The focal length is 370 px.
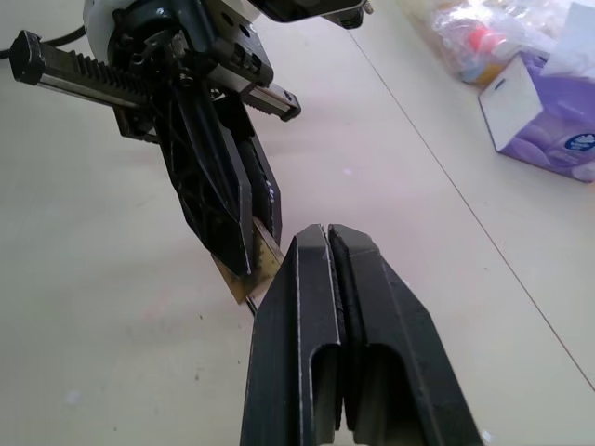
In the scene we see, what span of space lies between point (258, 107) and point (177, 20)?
6.0cm

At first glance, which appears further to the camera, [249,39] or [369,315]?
[249,39]

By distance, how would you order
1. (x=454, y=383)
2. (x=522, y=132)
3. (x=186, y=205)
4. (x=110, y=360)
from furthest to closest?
1. (x=522, y=132)
2. (x=110, y=360)
3. (x=186, y=205)
4. (x=454, y=383)

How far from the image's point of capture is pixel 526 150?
335 mm

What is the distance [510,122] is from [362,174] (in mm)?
172

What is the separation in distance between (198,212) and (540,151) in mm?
340

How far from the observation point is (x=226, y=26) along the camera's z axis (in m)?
0.128

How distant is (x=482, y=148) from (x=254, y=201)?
0.289 meters

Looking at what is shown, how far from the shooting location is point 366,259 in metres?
0.074

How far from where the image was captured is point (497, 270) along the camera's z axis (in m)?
0.259

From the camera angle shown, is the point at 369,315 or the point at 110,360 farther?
the point at 110,360

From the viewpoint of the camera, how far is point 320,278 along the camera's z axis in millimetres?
70

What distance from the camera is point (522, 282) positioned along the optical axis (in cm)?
26.0

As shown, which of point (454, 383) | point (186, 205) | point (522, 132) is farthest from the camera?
point (522, 132)

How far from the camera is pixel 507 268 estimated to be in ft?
0.861

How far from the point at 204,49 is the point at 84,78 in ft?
0.125

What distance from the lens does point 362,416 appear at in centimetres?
6.4

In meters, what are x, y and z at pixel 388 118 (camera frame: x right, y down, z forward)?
(0.084, -0.091, 0.323)

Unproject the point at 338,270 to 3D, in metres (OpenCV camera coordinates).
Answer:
(0.009, 0.010, 0.074)

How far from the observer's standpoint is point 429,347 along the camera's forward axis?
6.1 centimetres

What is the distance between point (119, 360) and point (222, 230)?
0.303ft

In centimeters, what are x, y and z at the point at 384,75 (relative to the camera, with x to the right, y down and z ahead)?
(9.1, -14.4, 36.1)
